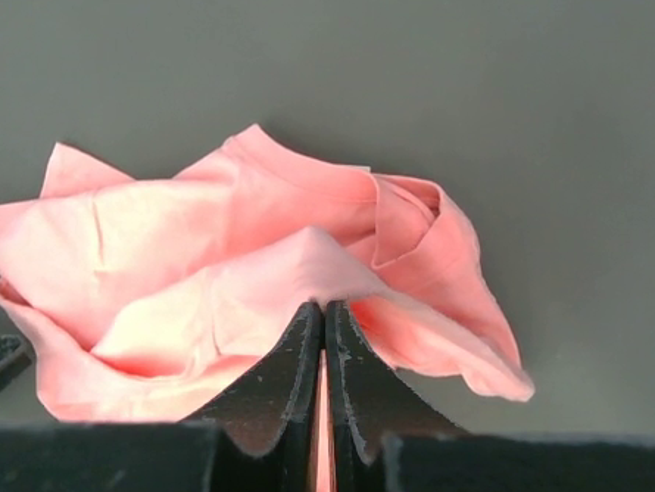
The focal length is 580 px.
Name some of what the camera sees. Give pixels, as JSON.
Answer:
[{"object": "pink cloth", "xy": [206, 258]}]

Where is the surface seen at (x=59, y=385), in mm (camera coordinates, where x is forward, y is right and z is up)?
(430, -198, -103)

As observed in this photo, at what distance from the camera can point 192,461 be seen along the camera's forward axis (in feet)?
0.107

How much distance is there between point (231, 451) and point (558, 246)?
1.065 ft

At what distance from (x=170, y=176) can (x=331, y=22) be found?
16.7 cm

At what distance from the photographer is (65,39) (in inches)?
19.91

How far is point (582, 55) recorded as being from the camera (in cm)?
33.2

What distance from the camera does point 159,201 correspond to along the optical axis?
0.395 meters

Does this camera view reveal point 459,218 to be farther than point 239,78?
No

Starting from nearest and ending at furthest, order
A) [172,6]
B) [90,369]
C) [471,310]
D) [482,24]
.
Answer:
1. [471,310]
2. [482,24]
3. [90,369]
4. [172,6]

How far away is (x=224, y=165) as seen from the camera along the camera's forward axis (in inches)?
14.78

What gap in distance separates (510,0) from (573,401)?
24.3 centimetres

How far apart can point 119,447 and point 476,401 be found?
331 mm

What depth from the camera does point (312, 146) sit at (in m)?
0.397

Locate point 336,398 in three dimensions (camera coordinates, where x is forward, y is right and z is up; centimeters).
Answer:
(8.6, 0.1, -2.3)

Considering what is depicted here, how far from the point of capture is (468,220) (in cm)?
32.5

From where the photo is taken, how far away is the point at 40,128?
0.507 metres

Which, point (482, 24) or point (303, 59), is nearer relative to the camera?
point (482, 24)
